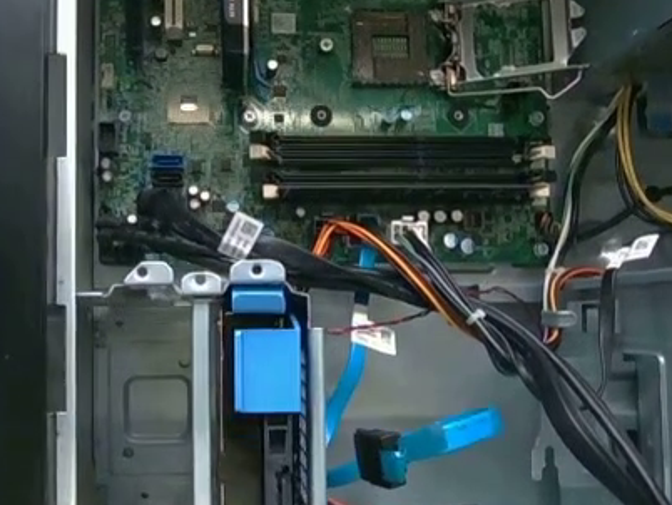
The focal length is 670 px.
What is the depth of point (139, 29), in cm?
35.2
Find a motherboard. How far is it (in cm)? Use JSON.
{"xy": [278, 35], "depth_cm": 35.8}
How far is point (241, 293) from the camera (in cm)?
20.5
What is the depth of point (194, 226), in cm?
28.9
